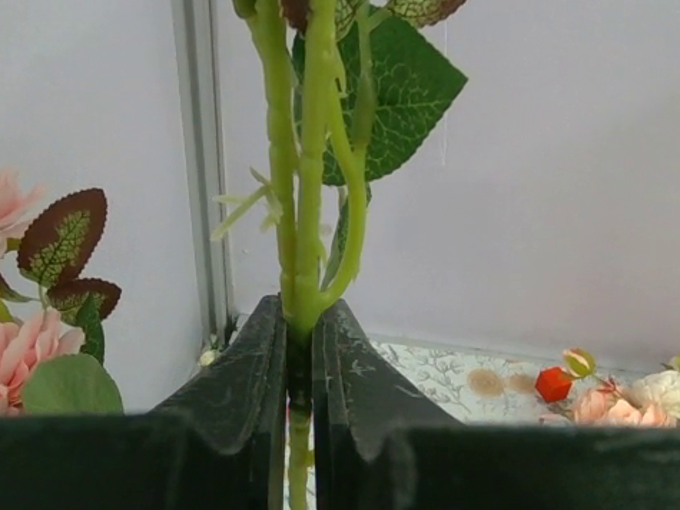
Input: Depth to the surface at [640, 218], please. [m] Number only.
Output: 0.605
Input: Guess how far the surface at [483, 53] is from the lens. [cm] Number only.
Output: 52.7
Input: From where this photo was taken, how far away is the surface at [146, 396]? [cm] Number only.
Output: 57.3
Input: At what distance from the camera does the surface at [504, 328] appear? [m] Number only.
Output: 0.714
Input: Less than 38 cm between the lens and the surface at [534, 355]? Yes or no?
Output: no
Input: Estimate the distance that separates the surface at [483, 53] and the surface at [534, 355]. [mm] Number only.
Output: 364
